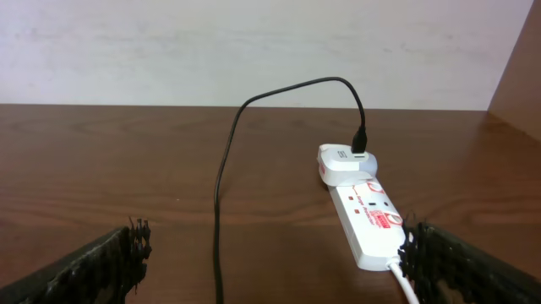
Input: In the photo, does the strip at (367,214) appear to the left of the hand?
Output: no
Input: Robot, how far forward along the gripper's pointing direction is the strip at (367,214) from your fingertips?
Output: 17.2cm
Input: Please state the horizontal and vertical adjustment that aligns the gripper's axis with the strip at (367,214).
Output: 10.8cm right / 11.7cm down
